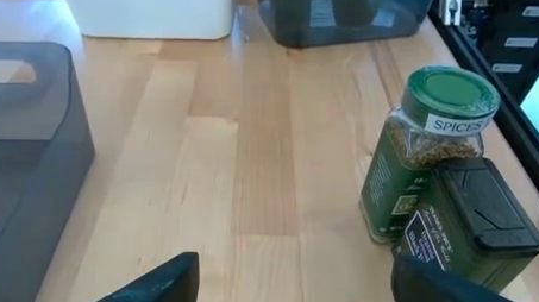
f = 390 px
Measured across, the green lid at pixel (x=452, y=100) comes to 1.7 in.
As far as I can tell, the green lid at pixel (x=452, y=100) is 7.4 in from the camera.
Relative to the camera, the green-lidded spice jar at pixel (x=433, y=126) sits at a depth of 7.5 in.
